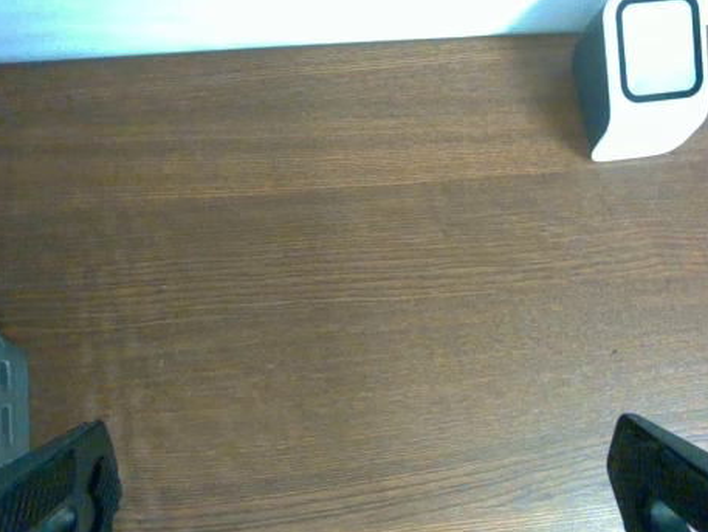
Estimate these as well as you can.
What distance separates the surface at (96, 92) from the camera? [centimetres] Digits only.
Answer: 46.9
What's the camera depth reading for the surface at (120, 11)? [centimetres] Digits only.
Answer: 43.4
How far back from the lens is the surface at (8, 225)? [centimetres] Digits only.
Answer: 43.9
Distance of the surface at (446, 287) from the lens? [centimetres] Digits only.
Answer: 43.0
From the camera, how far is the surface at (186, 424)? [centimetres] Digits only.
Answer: 40.1
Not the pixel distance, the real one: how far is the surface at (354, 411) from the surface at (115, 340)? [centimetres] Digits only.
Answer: 20.4
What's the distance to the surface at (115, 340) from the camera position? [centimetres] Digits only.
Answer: 41.7
